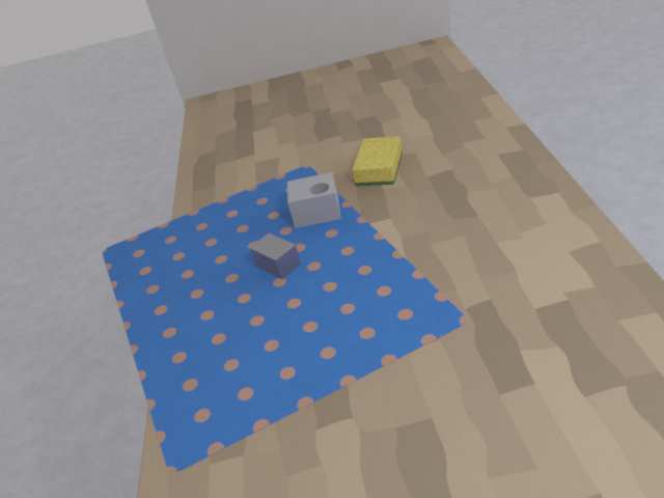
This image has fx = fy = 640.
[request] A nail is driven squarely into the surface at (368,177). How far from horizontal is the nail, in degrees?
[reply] 1
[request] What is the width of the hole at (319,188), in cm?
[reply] 3.3
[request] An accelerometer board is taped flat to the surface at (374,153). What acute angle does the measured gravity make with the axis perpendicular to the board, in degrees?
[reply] 0
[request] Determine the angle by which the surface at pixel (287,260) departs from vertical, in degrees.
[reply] 0
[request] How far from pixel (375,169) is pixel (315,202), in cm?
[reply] 13.2
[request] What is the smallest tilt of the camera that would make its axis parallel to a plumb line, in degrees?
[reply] 53
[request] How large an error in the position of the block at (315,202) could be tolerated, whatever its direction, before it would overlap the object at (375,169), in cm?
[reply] 4.2
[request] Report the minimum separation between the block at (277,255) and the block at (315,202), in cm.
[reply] 6.5
